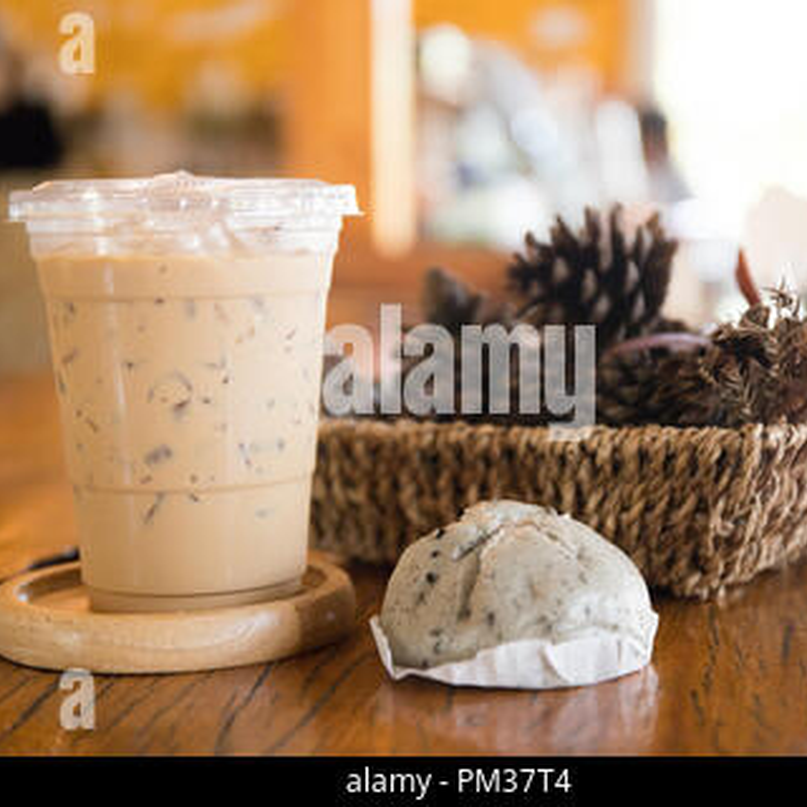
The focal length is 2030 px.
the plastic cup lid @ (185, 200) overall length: 97 mm
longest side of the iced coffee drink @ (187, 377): 123 mm
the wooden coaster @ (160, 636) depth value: 565 mm
